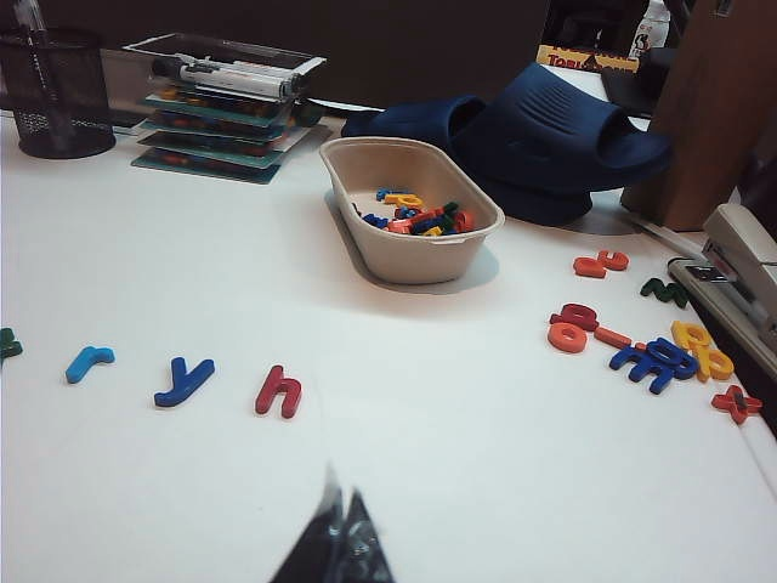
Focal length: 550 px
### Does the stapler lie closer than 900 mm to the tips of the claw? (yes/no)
yes

